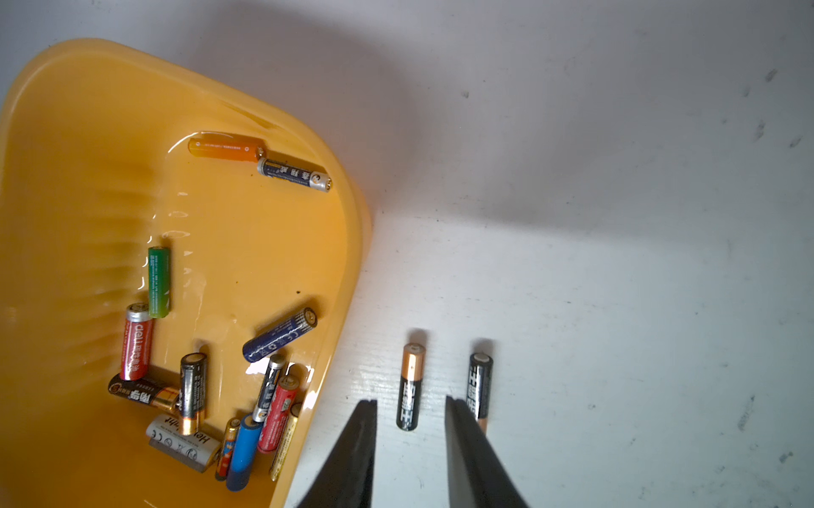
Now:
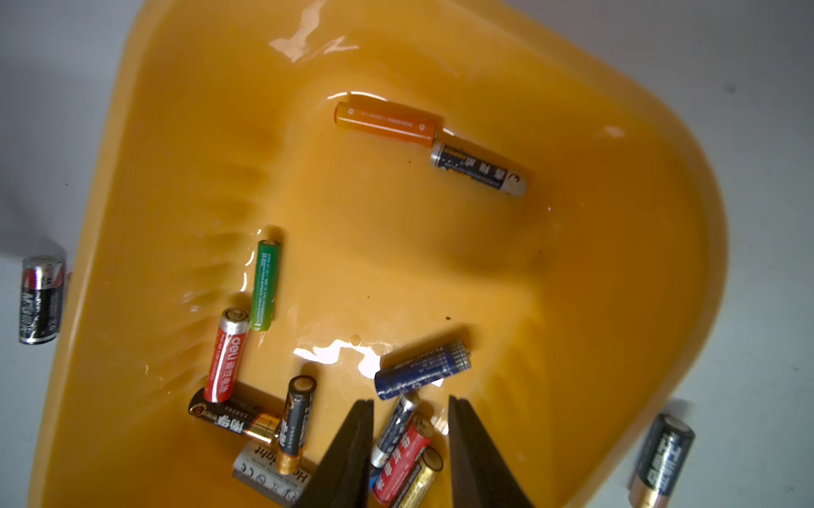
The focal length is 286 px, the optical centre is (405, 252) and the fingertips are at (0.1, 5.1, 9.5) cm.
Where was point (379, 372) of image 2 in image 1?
[248, 341]
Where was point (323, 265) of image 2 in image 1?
[201, 261]
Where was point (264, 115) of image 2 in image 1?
[133, 153]
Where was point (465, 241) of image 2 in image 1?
[299, 229]
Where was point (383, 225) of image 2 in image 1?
[239, 224]
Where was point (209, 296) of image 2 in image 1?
[113, 294]
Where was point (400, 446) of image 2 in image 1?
[271, 401]
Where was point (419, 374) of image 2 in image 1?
[273, 337]
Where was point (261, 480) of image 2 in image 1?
[168, 443]
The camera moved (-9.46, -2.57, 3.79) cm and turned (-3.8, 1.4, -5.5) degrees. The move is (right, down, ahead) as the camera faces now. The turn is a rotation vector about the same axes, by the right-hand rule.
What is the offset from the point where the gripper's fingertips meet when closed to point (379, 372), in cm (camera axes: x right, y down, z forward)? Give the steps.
Match in image 1: (248, 341)
Lens distortion: small
With the camera's turn undone = (248, 341) rotated by (3.8, -1.4, 5.5) degrees = (235, 306)
Disparity in x = 235 - 379 = -144 px
Pixels from centre = 235 - 405 = -170 px
Depth = (focal length × move right - pixels from centre × move ahead) / disparity = (286 × (-9.46) - (-170) × 3.79) / (-144) = (-2705.56 - (-644.3)) / (-144) = -2061.26 / (-144) = 14.3 cm
Right of the camera ≈ -1.3 cm
Down from the camera ≈ 5.7 cm
Offset = (right, down, depth) - fingertips = (-1.3, 5.7, 14.3) - (0.1, 5.1, 9.5) = (-1.4, 0.6, 4.8) cm
Between the fingers? no
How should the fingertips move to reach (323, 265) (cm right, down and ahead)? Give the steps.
Match in image 1: (201, 261)
Lens distortion: small
With the camera's turn undone = (201, 261) rotated by (3.8, -1.4, 5.5) degrees = (191, 222)
Disparity in x = 191 - 323 = -132 px
Pixels from centre = 191 - 405 = -214 px
Depth = (focal length × move right - pixels from centre × move ahead) / disparity = (286 × (-9.46) - (-214) × 3.79) / (-132) = (-2705.56 - (-811.06)) / (-132) = -1894.5 / (-132) = 14.4 cm
Right of the camera = (x - centre x) × depth / focal length = (323 - 405) × 14.4 / 286 = -4.1 cm
Down from the camera = (y - centre y) × depth / focal length = (265 - 252) × 14.4 / 286 = 0.7 cm
Offset = (right, down, depth) - fingertips = (-4.1, 0.7, 14.4) - (0.1, 5.1, 9.5) = (-4.2, -4.4, 4.9) cm
Between the fingers? no
